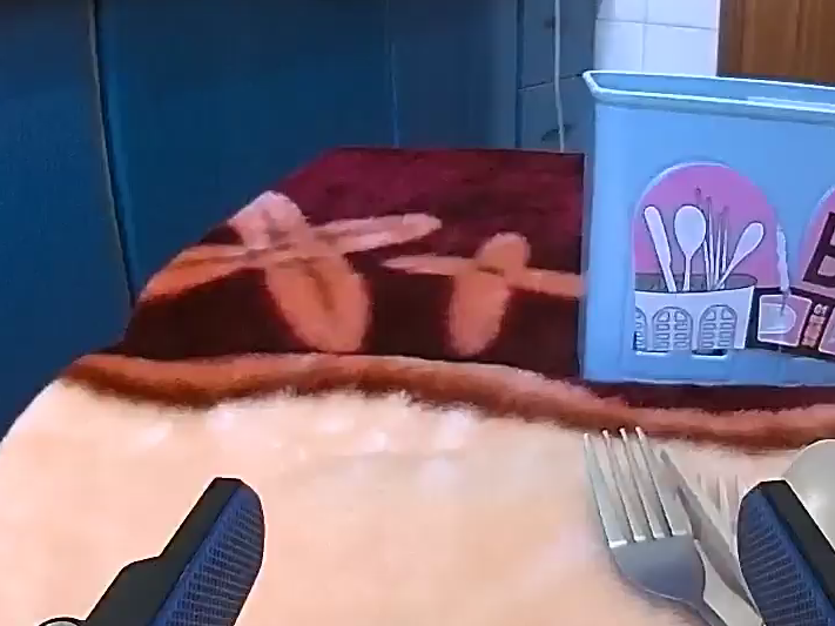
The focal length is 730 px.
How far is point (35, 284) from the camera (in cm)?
58.1
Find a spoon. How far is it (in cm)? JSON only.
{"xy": [688, 224], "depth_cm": 23.9}
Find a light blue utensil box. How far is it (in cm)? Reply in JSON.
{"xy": [773, 235], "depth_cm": 23.7}
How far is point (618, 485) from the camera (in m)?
0.204
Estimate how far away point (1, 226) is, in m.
0.537
